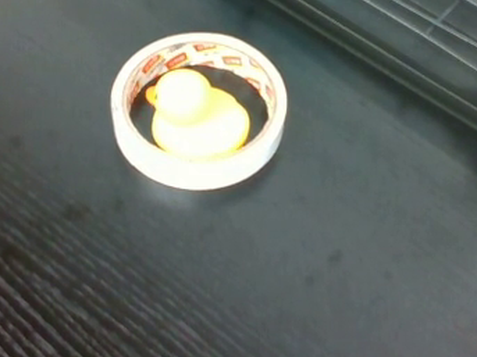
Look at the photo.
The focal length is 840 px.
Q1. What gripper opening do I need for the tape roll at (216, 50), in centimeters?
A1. 9.2cm

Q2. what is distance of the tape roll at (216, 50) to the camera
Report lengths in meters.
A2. 0.487m

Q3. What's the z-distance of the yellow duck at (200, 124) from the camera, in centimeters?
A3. 43.6cm

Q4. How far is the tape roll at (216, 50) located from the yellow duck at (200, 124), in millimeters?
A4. 66mm

